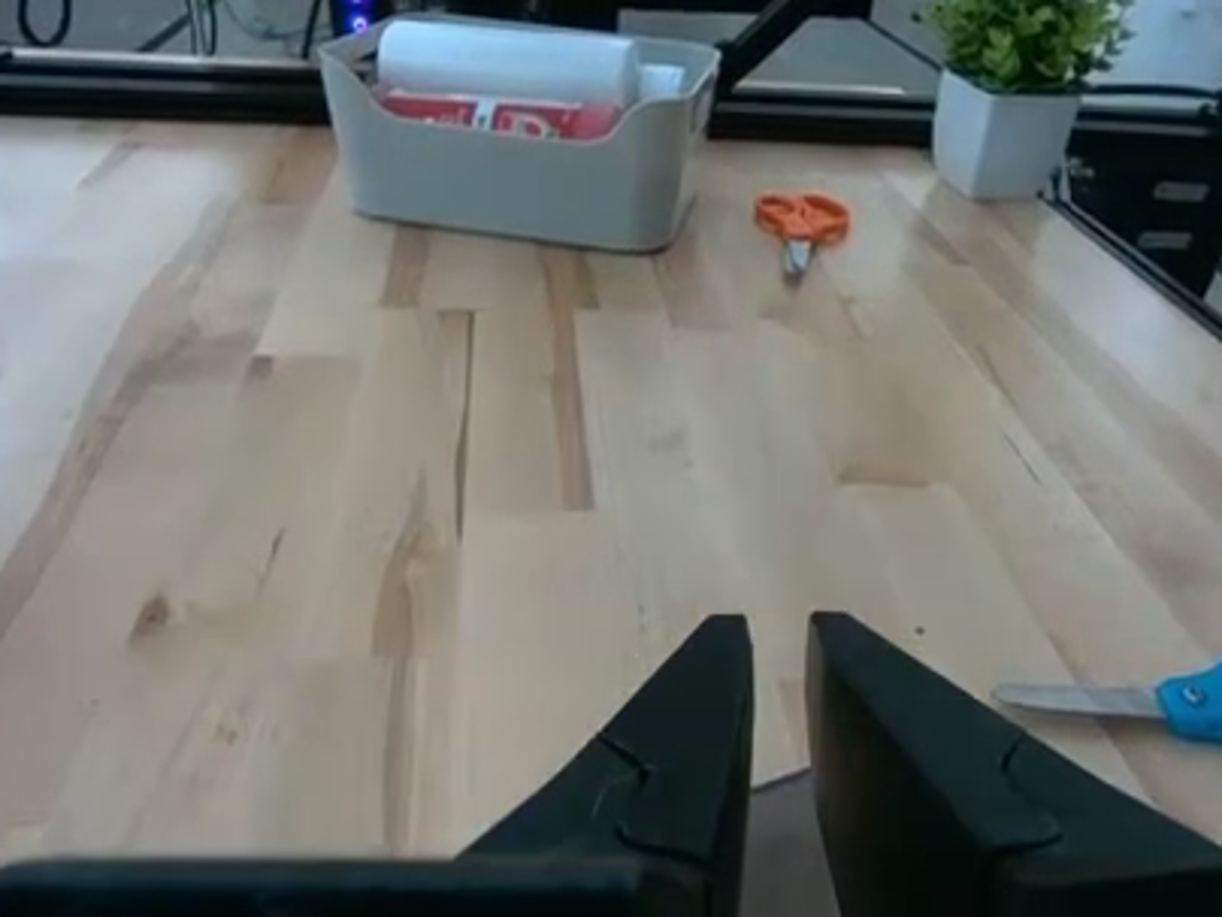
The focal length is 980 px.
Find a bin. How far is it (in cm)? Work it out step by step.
Pixel: (521, 183)
Edges: (334, 122), (700, 148)
Size in the image = sqrt((700 - 334)^2 + (148 - 122)^2) = 367 px
Real size: about 18.6 cm
Depth = focal length * real size / size in the image = 980 * 18.6 / 367 = 49.7 cm
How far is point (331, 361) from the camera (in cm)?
39.9
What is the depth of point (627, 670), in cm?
26.6
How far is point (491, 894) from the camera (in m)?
0.04
